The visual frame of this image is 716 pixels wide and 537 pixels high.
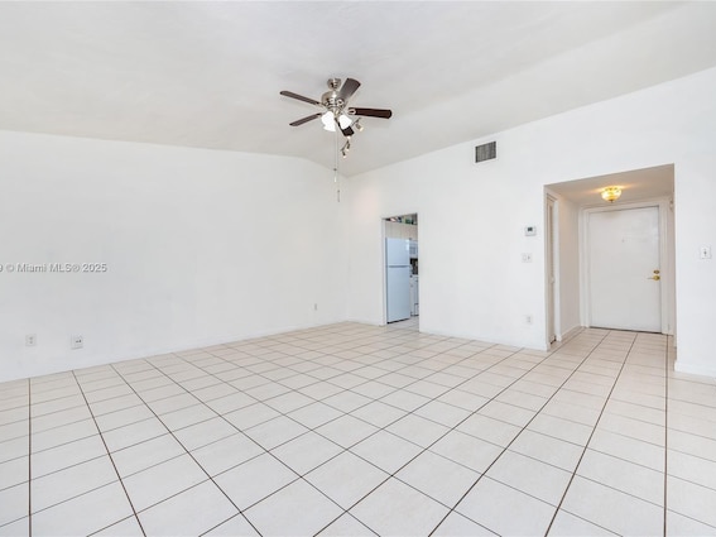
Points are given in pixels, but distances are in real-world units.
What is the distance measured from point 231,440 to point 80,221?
3460 millimetres

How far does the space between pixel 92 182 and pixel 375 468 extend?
450 centimetres

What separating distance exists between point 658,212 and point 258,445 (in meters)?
6.45

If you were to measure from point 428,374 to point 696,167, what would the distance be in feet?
11.0

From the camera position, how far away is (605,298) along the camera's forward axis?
570 cm

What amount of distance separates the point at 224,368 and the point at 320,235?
3.17m

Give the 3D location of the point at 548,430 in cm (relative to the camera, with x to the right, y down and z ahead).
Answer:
(133, 113, 232)

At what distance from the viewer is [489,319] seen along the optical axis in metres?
4.72

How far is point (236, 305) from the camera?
5102mm

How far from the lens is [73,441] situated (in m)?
2.21

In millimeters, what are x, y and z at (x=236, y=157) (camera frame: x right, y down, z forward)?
(-1911, -1741, 5053)

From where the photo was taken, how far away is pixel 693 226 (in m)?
3.34

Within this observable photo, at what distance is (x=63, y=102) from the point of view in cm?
316

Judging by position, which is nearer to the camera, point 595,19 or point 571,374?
point 595,19

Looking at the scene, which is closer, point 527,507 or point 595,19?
point 527,507

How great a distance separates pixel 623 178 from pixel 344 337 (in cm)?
420

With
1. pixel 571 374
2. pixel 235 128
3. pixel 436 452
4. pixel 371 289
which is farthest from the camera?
pixel 371 289

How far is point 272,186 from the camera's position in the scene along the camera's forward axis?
18.1 ft

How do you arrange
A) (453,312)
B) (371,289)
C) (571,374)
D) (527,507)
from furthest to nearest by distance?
1. (371,289)
2. (453,312)
3. (571,374)
4. (527,507)

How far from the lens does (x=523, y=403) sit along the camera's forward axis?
2741 millimetres

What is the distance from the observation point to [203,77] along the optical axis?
3.06 m

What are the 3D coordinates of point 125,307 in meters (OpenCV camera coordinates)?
(-3.02, 0.51, 4.13)

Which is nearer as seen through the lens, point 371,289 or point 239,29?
point 239,29
